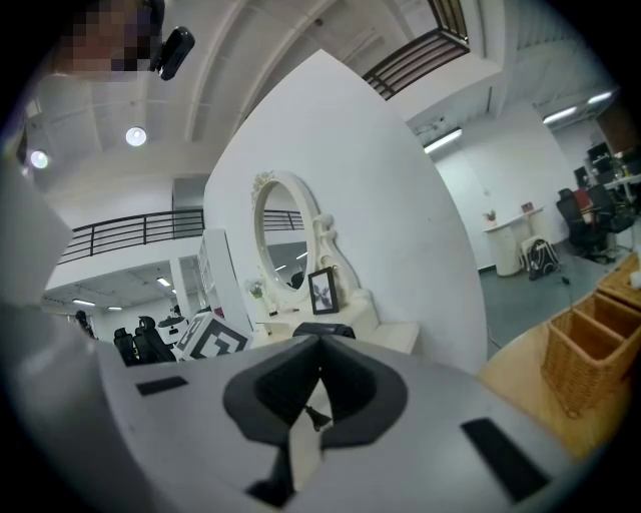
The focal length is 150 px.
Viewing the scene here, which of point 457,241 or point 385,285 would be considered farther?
point 385,285

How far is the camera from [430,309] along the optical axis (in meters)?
0.350

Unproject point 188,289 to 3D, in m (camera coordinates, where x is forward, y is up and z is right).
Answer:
(3.085, -0.819, -3.390)

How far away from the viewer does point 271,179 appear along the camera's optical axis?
0.687m

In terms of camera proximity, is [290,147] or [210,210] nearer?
[290,147]

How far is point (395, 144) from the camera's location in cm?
35.0

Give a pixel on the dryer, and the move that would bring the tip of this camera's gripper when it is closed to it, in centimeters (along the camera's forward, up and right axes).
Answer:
(322, 330), offset (16.4, -8.6, 0.8)

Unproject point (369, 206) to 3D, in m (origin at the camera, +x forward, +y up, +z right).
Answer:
(0.443, 0.155, 0.146)

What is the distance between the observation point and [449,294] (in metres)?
0.313

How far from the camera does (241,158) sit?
1094 mm

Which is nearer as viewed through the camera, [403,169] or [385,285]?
[403,169]

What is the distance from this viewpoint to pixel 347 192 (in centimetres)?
48.7

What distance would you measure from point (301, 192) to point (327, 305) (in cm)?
43.3

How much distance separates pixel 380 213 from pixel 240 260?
1364mm

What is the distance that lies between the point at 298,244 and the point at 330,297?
0.323 meters

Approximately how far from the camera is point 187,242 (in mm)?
2894

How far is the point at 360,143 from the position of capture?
0.420 m

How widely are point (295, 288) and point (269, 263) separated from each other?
266mm
